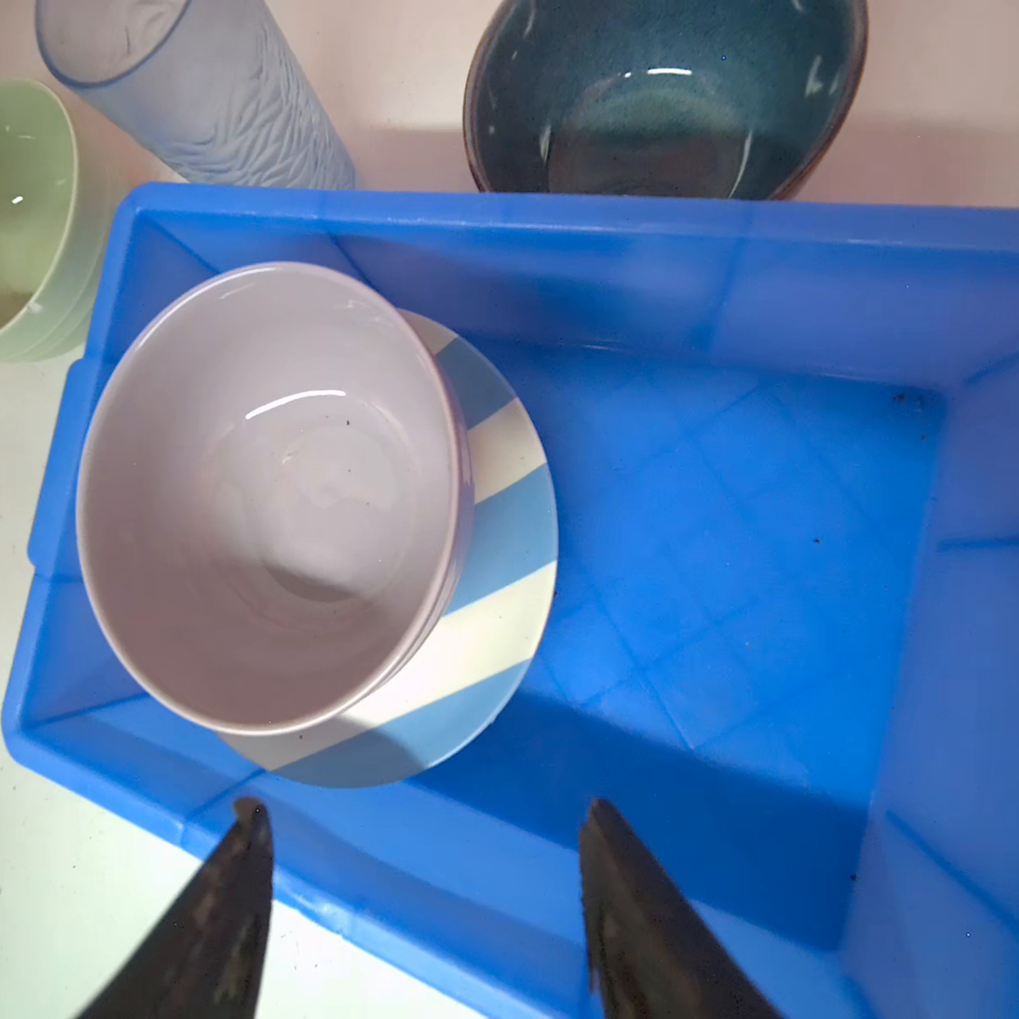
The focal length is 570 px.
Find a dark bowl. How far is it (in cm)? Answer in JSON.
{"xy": [621, 97], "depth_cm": 27.0}
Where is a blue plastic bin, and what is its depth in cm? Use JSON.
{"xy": [875, 670], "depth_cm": 22.5}
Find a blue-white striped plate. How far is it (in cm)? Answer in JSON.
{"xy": [439, 702], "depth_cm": 24.1}
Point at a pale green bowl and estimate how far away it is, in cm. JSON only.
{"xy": [9, 196], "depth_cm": 39.0}
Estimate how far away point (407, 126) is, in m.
0.323
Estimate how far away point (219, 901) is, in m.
0.072
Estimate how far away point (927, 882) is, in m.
0.181
